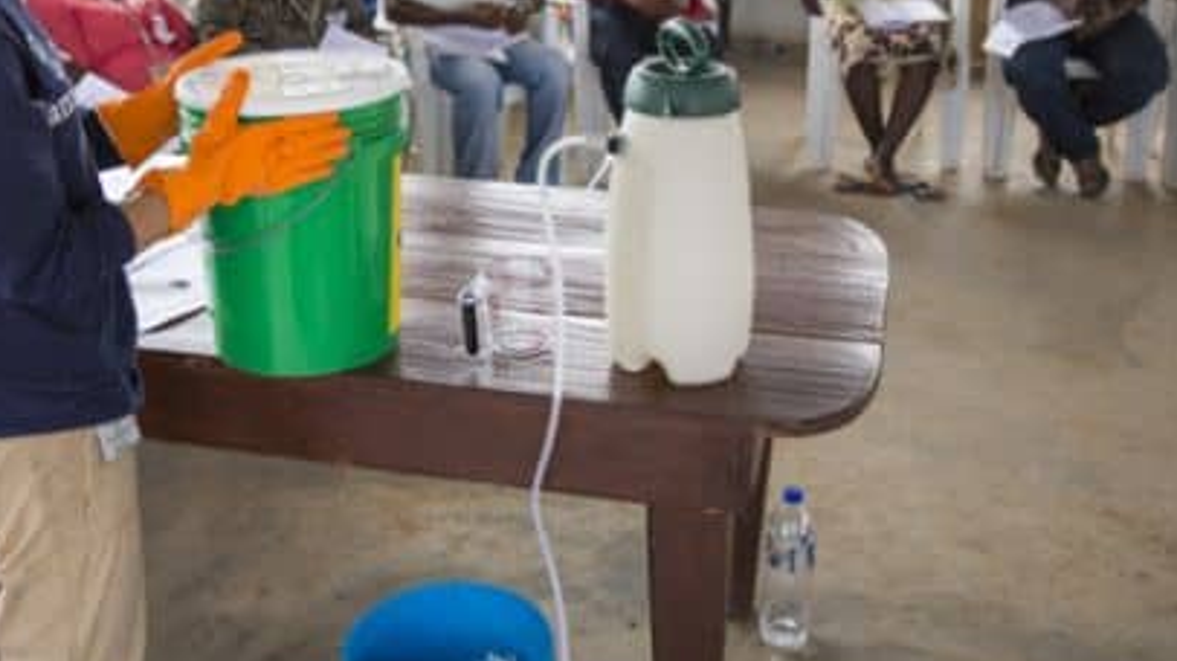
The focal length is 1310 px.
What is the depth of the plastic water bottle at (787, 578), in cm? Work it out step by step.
Edge pixels: (793, 485), (781, 652)
Actual span ≈ 26.4 cm
Span in the image = √((793 - 781)² + (652 - 485)²) = 167 px
Depth = focal length · actual span / span in the image = 1310 · 26.4 / 167 = 207.1 cm
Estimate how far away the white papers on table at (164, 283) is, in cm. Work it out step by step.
Edge pixels: (162, 242), (175, 326)
Actual span ≈ 10.6 cm
Span in the image = √((175 - 162)² + (326 - 242)²) = 85 px
Depth = focal length · actual span / span in the image = 1310 · 10.6 / 85 = 163.4 cm
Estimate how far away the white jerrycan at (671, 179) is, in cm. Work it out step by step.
Edge pixels: (680, 16), (680, 385)
Actual span ≈ 36.3 cm
Span in the image = 385 - 16 = 369 px
Depth = focal length · actual span / span in the image = 1310 · 36.3 / 369 = 128.9 cm
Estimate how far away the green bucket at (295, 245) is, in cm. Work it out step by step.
Edge pixels: (293, 51), (293, 378)
Actual span ≈ 33.7 cm
Span in the image = 378 - 51 = 327 px
Depth = focal length · actual span / span in the image = 1310 · 33.7 / 327 = 135.0 cm
